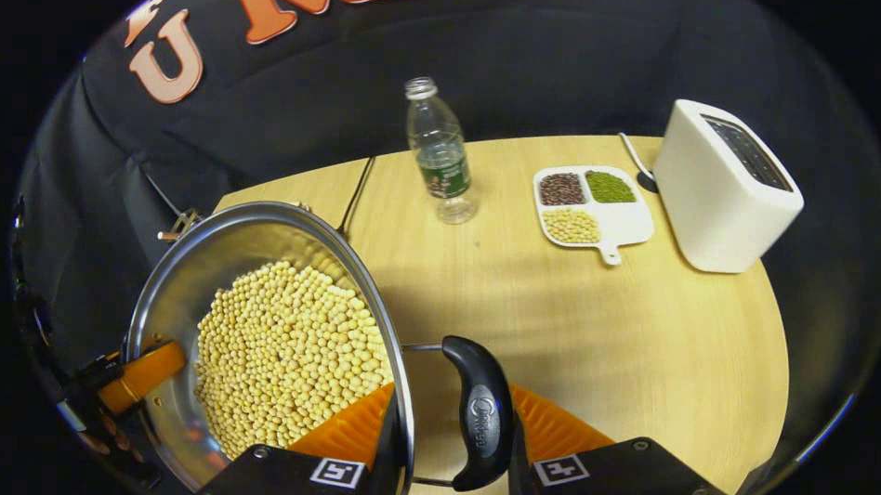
For a robot that picked up the small tray seen at [623, 218], which way would it carry it to reach the bottle, left or right in the frame?
=> left
If someone slid the small tray seen at [623, 218] over to the bottle, would it travel up or down in the frame?
=> up
Quick check: is the bottle more than 30mm wide? (Y/N)
=> Y
